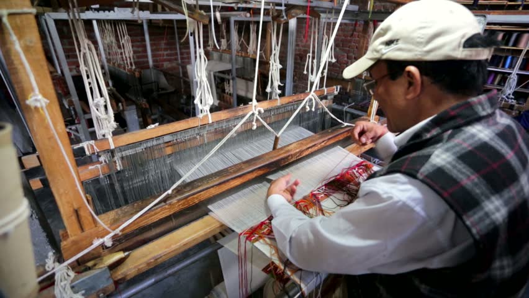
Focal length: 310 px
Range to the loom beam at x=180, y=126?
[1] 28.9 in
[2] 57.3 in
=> [2]
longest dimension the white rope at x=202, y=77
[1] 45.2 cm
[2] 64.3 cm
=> [1]
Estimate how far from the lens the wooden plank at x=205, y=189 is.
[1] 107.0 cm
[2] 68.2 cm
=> [1]
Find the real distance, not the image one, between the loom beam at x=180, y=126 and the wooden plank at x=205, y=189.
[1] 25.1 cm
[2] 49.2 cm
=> [2]
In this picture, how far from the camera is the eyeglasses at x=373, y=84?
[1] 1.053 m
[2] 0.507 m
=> [1]
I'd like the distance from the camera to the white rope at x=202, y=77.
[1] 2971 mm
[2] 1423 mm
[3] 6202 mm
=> [2]
